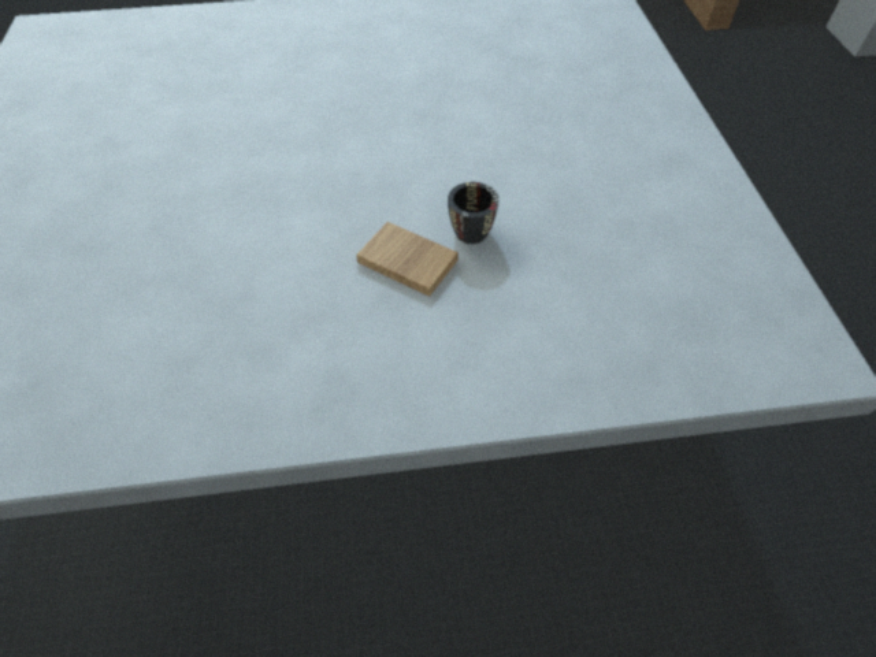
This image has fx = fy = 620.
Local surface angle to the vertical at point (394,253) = 90 degrees
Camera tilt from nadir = 36 degrees
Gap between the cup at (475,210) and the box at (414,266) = 1.8cm
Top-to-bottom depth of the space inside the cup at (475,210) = 3.9cm
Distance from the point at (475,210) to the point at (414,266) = 8.8cm
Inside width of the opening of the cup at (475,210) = 3.7cm
